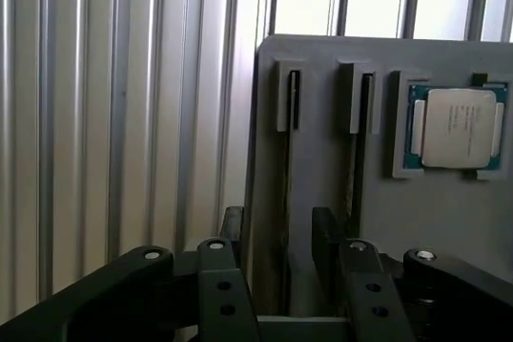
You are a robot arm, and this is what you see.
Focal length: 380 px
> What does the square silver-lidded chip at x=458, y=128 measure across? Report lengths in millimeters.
Approximately 37 millimeters.
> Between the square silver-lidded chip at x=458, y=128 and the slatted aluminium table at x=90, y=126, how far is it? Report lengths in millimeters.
Approximately 202 millimeters.
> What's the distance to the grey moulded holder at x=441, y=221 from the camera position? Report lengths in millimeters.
Approximately 218 millimeters.
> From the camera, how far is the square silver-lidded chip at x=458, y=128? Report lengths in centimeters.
Approximately 19.7 centimeters.
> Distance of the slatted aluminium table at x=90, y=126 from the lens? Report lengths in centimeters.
Approximately 21.3 centimeters.
